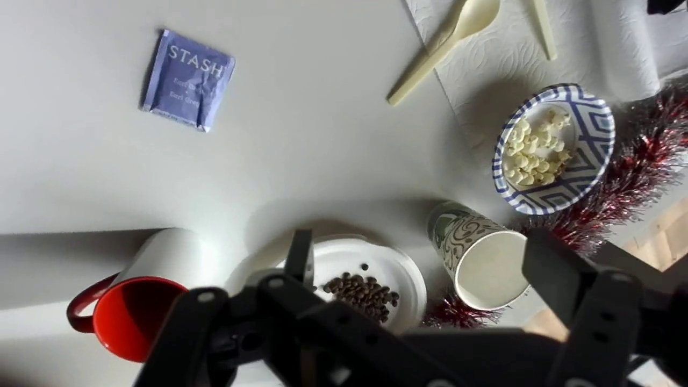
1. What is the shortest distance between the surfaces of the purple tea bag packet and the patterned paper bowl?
27.0 cm
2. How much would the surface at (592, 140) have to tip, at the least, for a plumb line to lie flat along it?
26°
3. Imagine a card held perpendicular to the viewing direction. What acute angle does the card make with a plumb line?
66°
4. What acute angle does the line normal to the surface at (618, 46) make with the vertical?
68°
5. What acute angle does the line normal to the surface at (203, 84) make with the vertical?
2°
